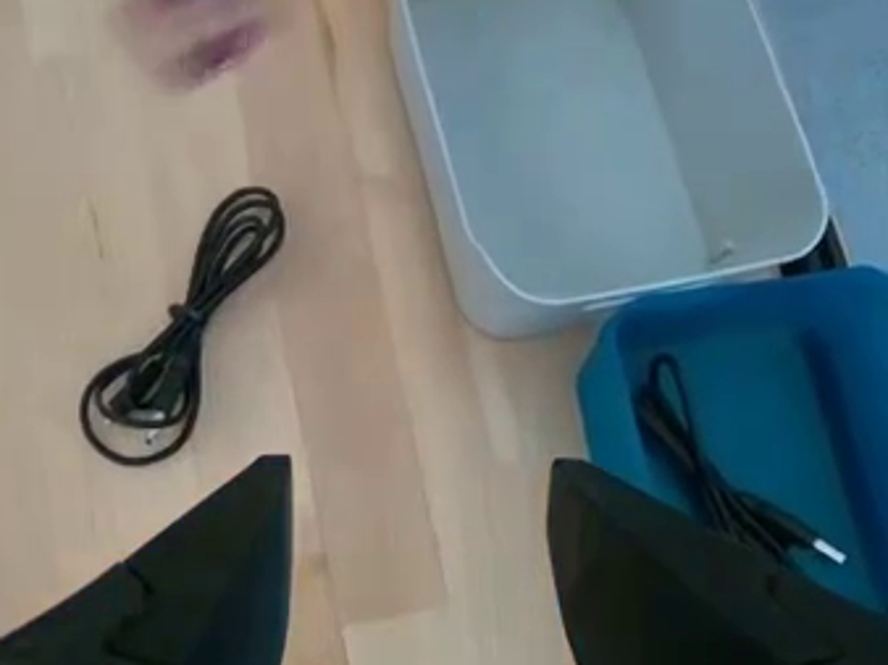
### Should the camera swing right or left to bring the blue bin @ (799, 350) toward the centre of the view?
right

### If the left and right halves of the photo were swapped, would the part of the blue bin @ (799, 350) end up in the left half?
yes

